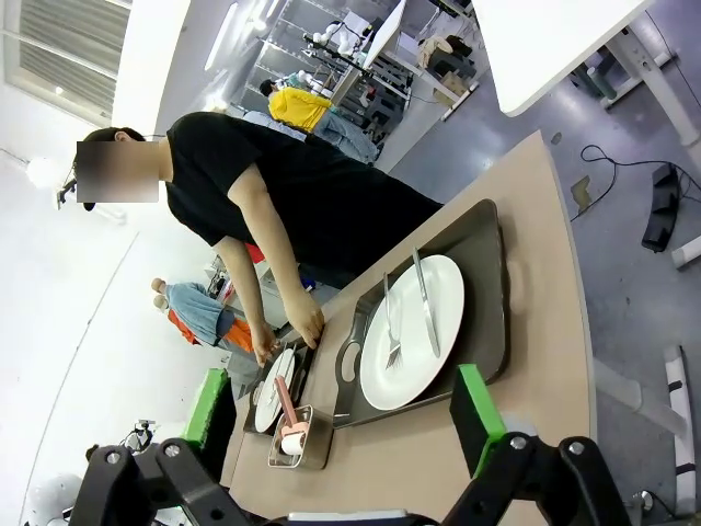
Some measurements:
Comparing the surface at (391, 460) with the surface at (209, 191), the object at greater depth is the surface at (209, 191).
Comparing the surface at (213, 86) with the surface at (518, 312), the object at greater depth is the surface at (213, 86).
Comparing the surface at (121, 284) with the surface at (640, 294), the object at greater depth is the surface at (121, 284).
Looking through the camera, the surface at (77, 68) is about 347.0cm away.
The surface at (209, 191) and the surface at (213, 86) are 417.2cm apart.
